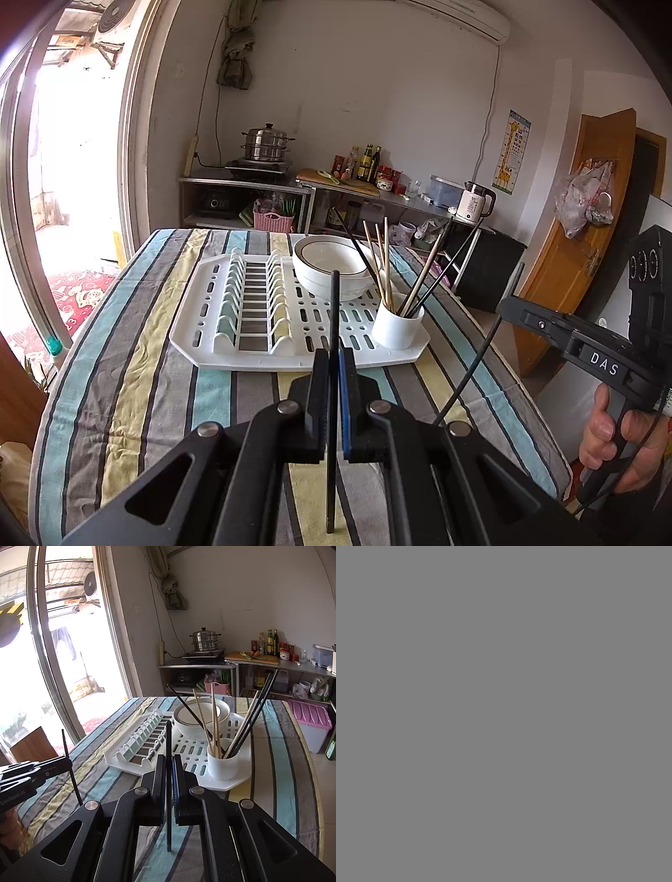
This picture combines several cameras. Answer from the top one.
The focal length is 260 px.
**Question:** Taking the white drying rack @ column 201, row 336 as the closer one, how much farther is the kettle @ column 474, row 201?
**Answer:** 0.93 metres.

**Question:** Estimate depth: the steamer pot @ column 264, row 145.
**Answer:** 1.21 metres.

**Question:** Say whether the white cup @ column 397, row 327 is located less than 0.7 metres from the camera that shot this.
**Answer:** Yes.

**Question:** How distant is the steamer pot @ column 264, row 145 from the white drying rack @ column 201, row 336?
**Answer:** 1.24 metres.

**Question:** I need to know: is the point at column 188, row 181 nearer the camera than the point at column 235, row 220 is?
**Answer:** Yes.

